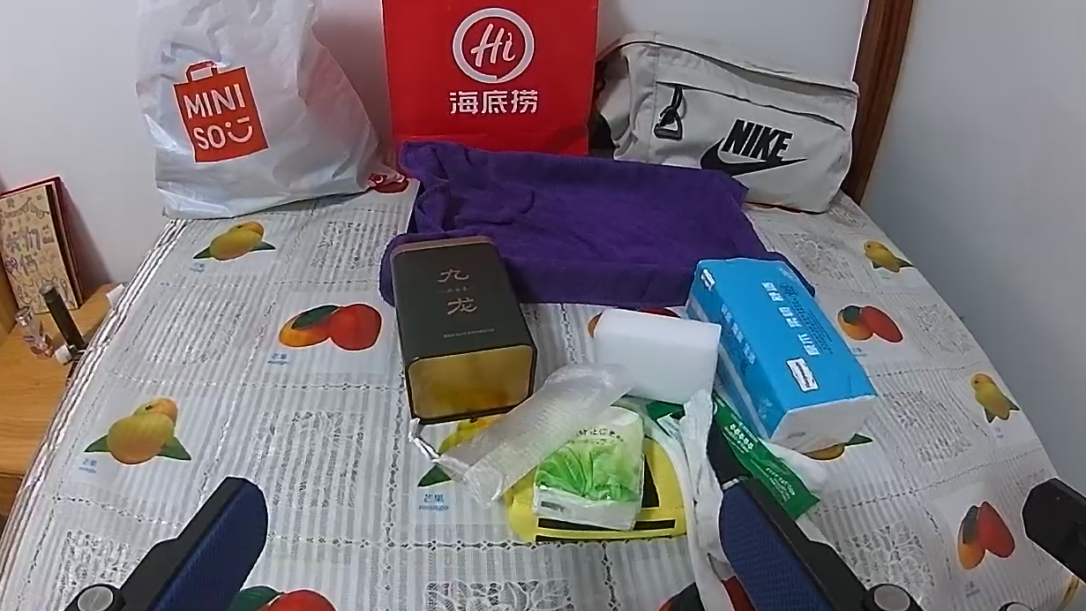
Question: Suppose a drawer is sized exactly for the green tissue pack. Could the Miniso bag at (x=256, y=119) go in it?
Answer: no

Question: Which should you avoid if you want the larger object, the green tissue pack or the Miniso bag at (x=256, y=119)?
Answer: the green tissue pack

